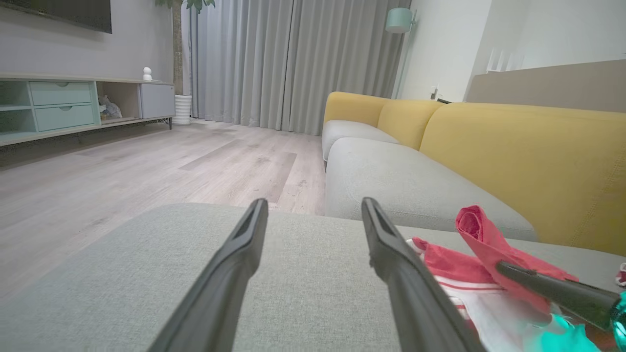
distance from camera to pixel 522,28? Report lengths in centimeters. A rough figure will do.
It's about 151 centimeters away.
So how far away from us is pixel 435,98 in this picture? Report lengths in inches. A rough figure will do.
It's 83 inches away.
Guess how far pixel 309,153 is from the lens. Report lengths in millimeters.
Its depth is about 2499 millimeters.
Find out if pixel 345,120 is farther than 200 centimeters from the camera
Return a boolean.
true
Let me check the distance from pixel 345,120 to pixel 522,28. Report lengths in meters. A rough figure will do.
Somewhere around 1.66 meters.
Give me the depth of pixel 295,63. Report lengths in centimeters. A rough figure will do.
Close to 335 centimeters.
